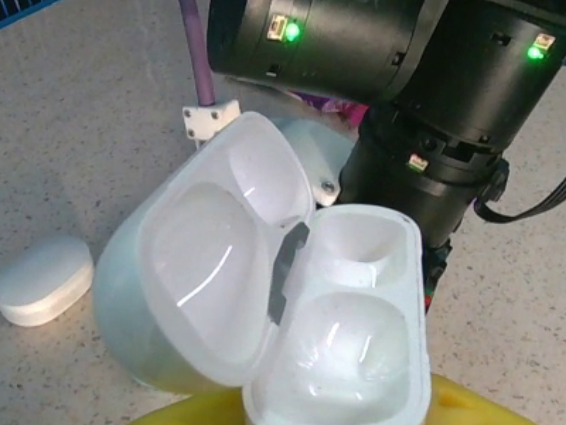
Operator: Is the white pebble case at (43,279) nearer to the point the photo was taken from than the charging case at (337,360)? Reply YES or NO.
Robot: NO
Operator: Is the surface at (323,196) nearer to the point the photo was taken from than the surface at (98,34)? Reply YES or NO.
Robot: YES
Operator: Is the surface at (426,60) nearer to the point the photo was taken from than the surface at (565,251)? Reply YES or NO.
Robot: YES
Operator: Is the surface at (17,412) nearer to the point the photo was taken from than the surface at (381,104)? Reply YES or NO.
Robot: NO
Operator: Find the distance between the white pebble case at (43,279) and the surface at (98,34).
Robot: 37.9 centimetres
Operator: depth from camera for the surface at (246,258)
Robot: 7.1 centimetres
